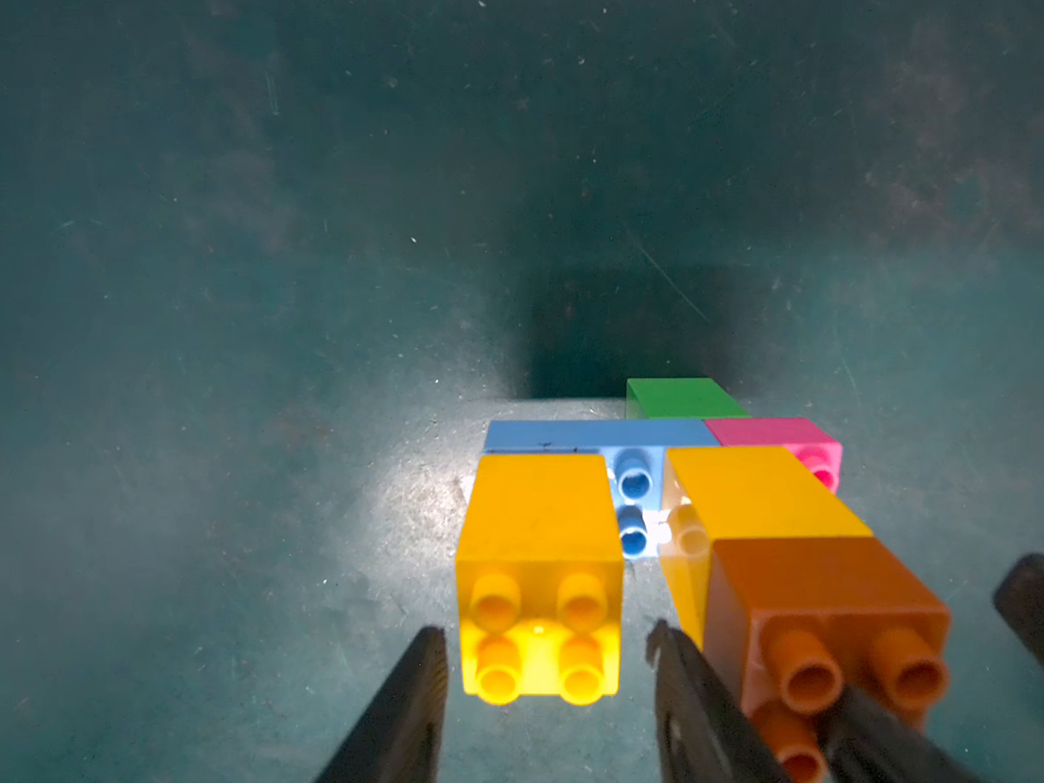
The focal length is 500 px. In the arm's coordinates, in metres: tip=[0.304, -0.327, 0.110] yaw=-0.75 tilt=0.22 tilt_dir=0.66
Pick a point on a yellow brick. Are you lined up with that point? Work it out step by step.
Yellow brick: pixel (539, 544)
Spot straight below the gripper: (551, 664)
Gap right in the picture ≈ -0.002 m
Gap up in the picture ≈ 0.021 m
Picture right, in the arm's axes = (cos(yaw), sin(yaw)) = (cos(-0.75), sin(-0.75)) = (0.732, -0.682)
Picture up, in the arm's axes = (-sin(yaw), cos(yaw)) = (0.682, 0.732)
Move = gap right · picture right + gap up · picture up = -0.002 · (0.732, -0.682) + 0.021 · (0.682, 0.732) = (0.013, 0.017) m
Goal = tip + move = (0.304, -0.327) + (0.013, 0.017) = (0.317, -0.310) m
Length of the move = √(0.013² + 0.017²) = 0.021 m
Lined up (within 0.02 m)? 0.021 ≥ 0.02, so no
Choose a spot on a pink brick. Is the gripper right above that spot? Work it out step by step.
Pink brick: pixel (791, 433)
Spot straight below the gripper: (551, 664)
Gap right in the picture ≈ 0.066 m
Gap up in the picture ≈ 0.026 m
Picture right, in the arm's axes = (cos(yaw), sin(yaw)) = (cos(-0.75), sin(-0.75)) = (0.732, -0.682)
Picture up, in the arm's axes = (-sin(yaw), cos(yaw)) = (0.682, 0.732)
Move = gap right · picture right + gap up · picture up = 0.066 · (0.732, -0.682) + 0.026 · (0.682, 0.732) = (0.066, -0.026) m
Goal = tip + move = (0.304, -0.327) + (0.066, -0.026) = (0.370, -0.353) m
Length of the move = √(0.066² + (-0.026)²) = 0.071 m
Lined up (within 0.02 m)? 0.071 ≥ 0.02, so no
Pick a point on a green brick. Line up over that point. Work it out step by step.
Green brick: pixel (658, 399)
Spot straight below the gripper: (551, 664)
Gap right in the picture ≈ 0.037 m
Gap up in the picture ≈ 0.028 m
Picture right, in the arm's axes = (cos(yaw), sin(yaw)) = (cos(-0.75), sin(-0.75)) = (0.732, -0.682)
Picture up, in the arm's axes = (-sin(yaw), cos(yaw)) = (0.682, 0.732)
Move = gap right · picture right + gap up · picture up = 0.037 · (0.732, -0.682) + 0.028 · (0.682, 0.732) = (0.046, -0.005) m
Goal = tip + move = (0.304, -0.327) + (0.046, -0.005) = (0.350, -0.332) m
Length of the move = √(0.046² + (-0.005)²) = 0.046 m
Already lined up (within 0.02 m)? 0.046 ≥ 0.02, so no
